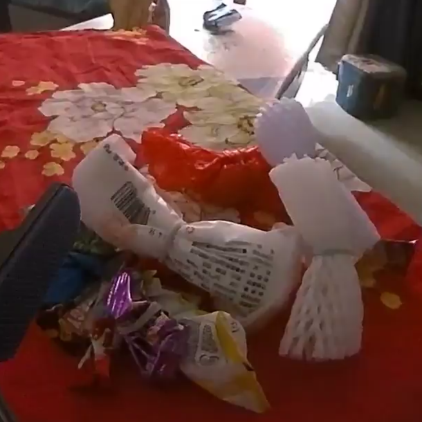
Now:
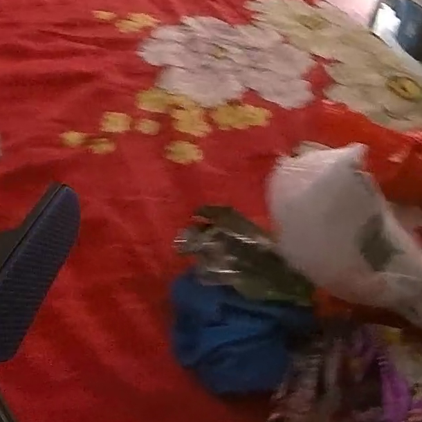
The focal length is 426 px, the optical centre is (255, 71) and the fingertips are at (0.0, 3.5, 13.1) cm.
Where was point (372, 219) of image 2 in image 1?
[126, 185]
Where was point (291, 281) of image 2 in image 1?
[89, 236]
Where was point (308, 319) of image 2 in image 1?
[98, 262]
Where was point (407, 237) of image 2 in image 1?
[163, 204]
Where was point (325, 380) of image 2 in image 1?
[97, 299]
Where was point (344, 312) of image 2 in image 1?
[121, 257]
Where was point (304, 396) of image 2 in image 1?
[82, 309]
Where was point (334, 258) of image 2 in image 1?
[99, 209]
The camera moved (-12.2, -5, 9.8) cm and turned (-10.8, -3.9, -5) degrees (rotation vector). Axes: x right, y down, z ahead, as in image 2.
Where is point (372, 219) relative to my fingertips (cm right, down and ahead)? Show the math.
Match in image 1: (126, 185)
Lens distortion: too large to triangulate
Depth ≈ 17.9 cm
Right of the camera ≈ 5.3 cm
Down from the camera ≈ 6.7 cm
From the fingertips = (right, down, depth) - fingertips = (5.3, 6.7, 17.9) - (0.0, 3.5, 13.1) = (5.3, 3.2, 4.8) cm
Between the fingers? no
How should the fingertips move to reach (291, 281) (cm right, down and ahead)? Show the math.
Match in image 1: (89, 236)
Lens distortion: too large to triangulate
Depth ≈ 19.1 cm
Right of the camera ≈ 1.8 cm
Down from the camera ≈ 10.3 cm
From the fingertips = (right, down, depth) - fingertips = (1.8, 10.3, 19.1) - (0.0, 3.5, 13.1) = (1.8, 6.8, 6.0) cm
Between the fingers? no
